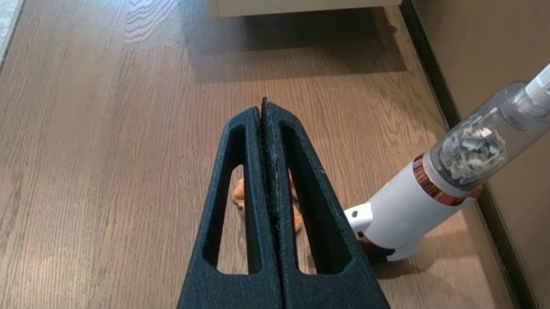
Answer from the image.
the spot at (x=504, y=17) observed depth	0.72 m
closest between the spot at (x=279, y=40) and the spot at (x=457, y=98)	the spot at (x=457, y=98)
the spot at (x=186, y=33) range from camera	1.06 m
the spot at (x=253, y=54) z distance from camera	1.03 m
